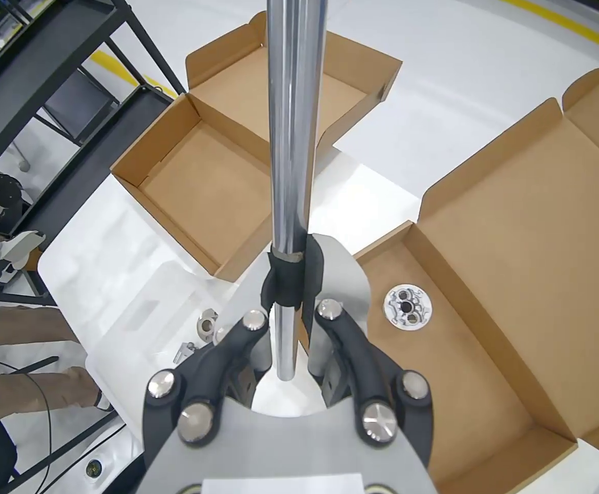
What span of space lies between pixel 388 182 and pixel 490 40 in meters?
1.450

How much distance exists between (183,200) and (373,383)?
0.502 metres

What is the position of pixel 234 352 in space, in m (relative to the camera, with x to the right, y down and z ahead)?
(-0.020, 0.033, 0.075)

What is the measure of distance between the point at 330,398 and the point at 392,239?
297 millimetres

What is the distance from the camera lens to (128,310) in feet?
1.130

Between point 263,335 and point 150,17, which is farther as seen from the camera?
point 150,17

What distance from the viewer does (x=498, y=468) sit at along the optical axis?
10.79 inches

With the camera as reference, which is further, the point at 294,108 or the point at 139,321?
the point at 139,321

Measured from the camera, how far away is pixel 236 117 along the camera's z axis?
0.440 metres

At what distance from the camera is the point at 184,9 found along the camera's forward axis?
4.996 ft

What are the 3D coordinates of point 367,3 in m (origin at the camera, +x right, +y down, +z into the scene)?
(0.393, -1.415, 1.308)

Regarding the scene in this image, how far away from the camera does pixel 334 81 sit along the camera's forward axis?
1.524 feet

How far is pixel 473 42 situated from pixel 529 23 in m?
0.357

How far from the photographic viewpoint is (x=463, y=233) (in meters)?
0.306

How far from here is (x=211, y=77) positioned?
0.477 meters

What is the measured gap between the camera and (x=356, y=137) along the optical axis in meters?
1.104

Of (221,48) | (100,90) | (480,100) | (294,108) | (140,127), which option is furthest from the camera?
(100,90)

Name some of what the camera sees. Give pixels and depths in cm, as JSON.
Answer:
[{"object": "long shiny metal rod", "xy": [292, 125], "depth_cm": 8.1}]
